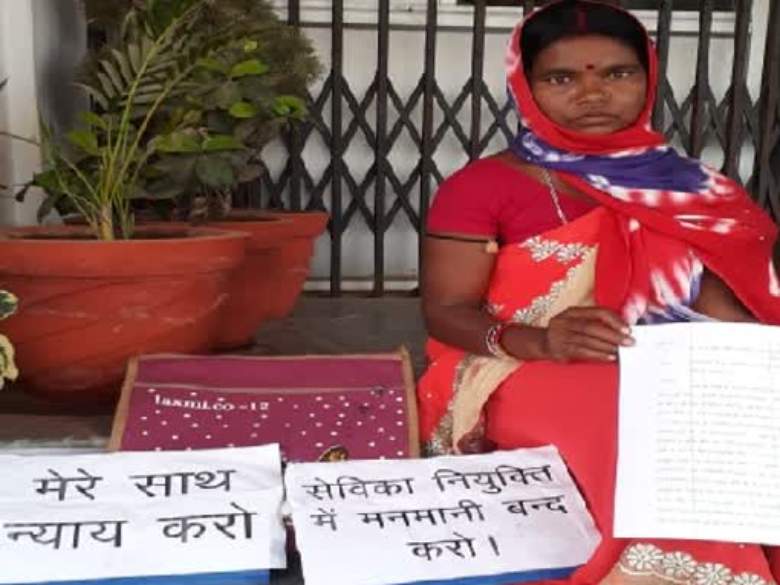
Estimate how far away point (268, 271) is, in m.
2.279
